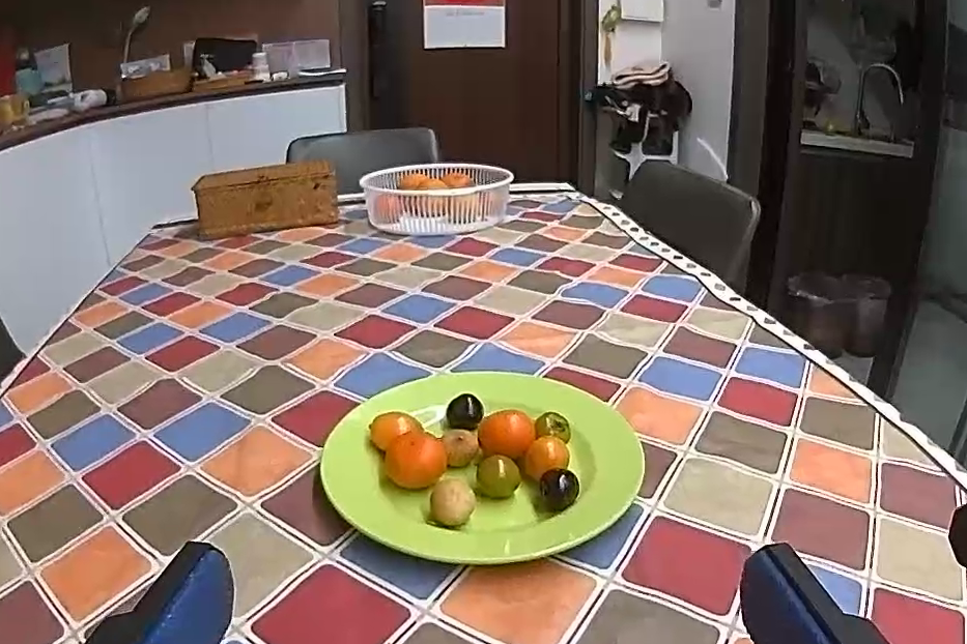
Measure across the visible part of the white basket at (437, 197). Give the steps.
Real size ≈ 23.8 cm
Edge pixels: (364, 205), (510, 193)
Apparent size = √((510 - 364)² + (205 - 193)²) = 146 px
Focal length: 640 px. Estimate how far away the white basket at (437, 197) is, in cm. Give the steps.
Depth = focal length · real size / apparent size = 640 · 23.8 / 146 = 104.3 cm
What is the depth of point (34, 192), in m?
1.344
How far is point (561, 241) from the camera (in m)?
0.944
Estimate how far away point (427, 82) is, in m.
2.360
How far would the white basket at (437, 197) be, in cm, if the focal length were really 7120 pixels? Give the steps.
Depth = focal length · real size / apparent size = 7120 · 23.8 / 146 = 1160.7 cm
